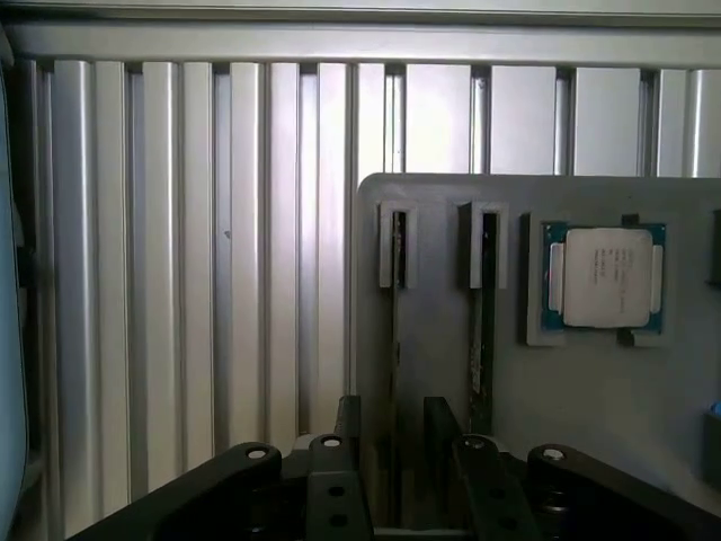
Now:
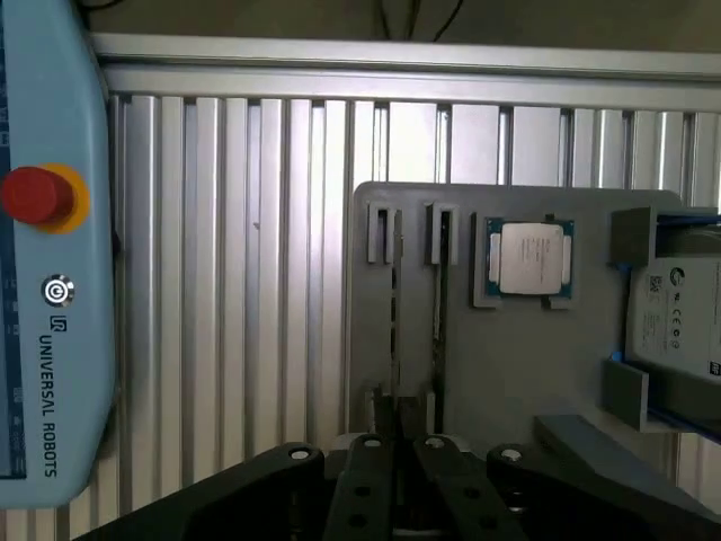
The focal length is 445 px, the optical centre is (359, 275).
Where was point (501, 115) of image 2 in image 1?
[558, 81]
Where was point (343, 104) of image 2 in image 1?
[342, 68]
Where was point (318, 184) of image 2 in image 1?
[309, 177]
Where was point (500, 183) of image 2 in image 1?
[558, 172]
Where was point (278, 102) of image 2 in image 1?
[254, 66]
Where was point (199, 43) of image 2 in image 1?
out of view
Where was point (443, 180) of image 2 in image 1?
[479, 170]
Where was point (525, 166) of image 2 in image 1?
[591, 149]
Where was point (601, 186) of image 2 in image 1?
[695, 176]
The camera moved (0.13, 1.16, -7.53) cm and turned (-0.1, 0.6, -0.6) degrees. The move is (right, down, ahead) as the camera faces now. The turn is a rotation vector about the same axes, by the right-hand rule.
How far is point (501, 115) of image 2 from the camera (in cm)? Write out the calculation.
Match in image 1: (558, 81)
Lens distortion: small
Corrected for the turn = (558, 81) rotated by (0.1, -0.6, 0.6) degrees = (555, 83)
Disparity in x = 555 − 501 = 54 px
Pixels from centre = 555 − 359 = 196 px
Depth = (focal length × move right − pixels from centre × move ahead) ÷ disparity = (445 × 0.13 − 196 × (-7.53)) ÷ 54 = (57.85 − (-1475.88)) ÷ 54 = 1533.73 ÷ 54 = 28.4 cm
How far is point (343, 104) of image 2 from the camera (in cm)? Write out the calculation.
Match in image 1: (342, 68)
Lens distortion: small
Corrected for the turn = (342, 68) rotated by (0.1, -0.6, 0.6) degrees = (339, 67)
Disparity in y = 67 − 104 = -37 px
Pixels from centre = 67 − 275 = -208 px
Depth = (focal length × move down − pixels from centre × move ahead) ÷ disparity = (445 × 1.16 − (-208) × (-7.53)) ÷ (-37) = (516.2 − 1566.24) ÷ (-37) = -1050.04 ÷ (-37) = 28.4 cm
